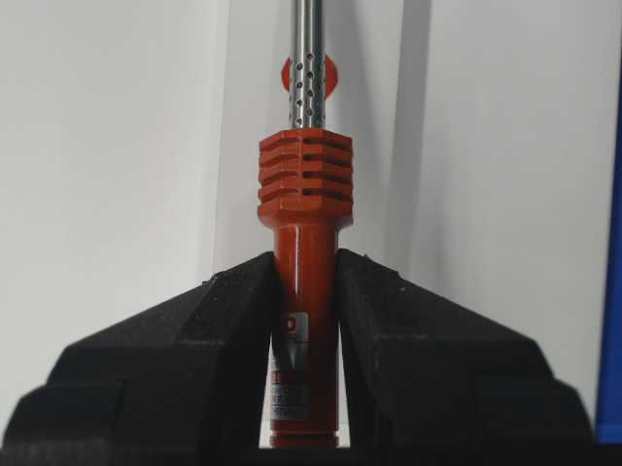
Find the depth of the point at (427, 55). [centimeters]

Approx. 22.2 centimeters.

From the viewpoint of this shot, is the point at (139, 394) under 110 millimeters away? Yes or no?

Yes.

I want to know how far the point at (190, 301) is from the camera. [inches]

Approx. 4.2 inches.

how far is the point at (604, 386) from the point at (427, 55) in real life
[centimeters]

Approx. 13.5 centimeters.

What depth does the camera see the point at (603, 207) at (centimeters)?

Approx. 22.4 centimeters.

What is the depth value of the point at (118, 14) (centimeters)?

Approx. 21.8 centimeters.

